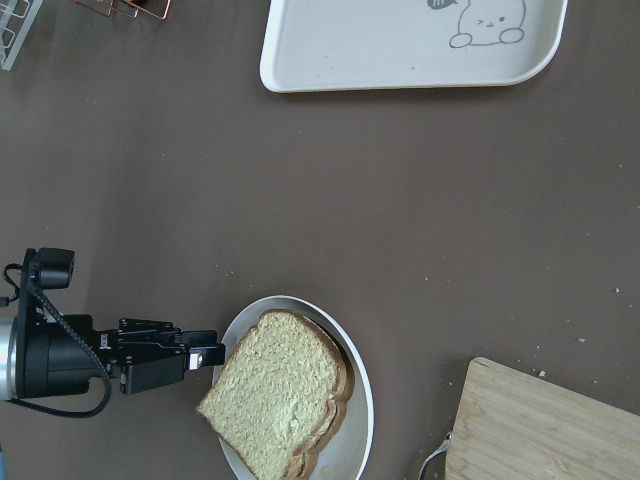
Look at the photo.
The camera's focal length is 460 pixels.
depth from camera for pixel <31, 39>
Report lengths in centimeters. 99.2 centimeters
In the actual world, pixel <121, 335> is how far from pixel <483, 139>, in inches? 14.4 inches
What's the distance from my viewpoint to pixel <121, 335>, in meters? 0.437 meters
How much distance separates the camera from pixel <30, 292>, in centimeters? 36.9 centimeters
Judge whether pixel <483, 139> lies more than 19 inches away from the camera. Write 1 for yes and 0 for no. 0
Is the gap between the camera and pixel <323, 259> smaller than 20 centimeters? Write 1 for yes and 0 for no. 0
